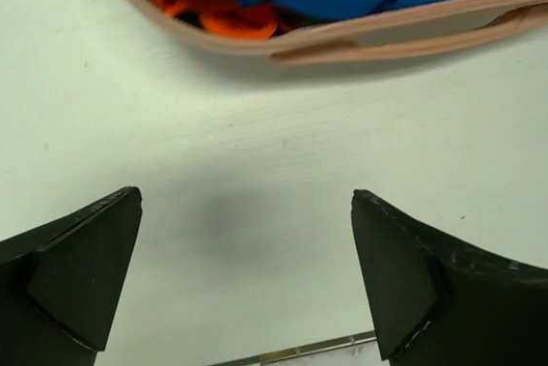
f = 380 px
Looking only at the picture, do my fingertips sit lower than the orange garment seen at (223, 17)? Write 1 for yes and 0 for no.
1
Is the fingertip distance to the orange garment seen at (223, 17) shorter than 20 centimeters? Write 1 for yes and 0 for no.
1
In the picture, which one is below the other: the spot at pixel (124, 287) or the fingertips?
the spot at pixel (124, 287)
